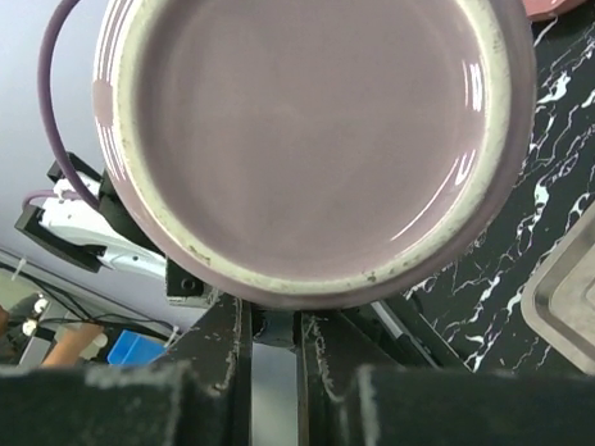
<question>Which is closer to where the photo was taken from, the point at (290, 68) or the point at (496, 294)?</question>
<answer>point at (290, 68)</answer>
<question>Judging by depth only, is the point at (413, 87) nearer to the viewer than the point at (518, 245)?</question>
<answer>Yes</answer>
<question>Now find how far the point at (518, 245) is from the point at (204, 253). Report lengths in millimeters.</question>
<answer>465</answer>
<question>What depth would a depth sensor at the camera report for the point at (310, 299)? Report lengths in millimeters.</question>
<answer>100</answer>
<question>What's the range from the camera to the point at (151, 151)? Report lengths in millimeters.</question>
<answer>93</answer>
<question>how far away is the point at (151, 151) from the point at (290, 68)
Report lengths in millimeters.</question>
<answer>30</answer>
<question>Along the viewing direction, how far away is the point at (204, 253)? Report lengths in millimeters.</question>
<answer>94</answer>
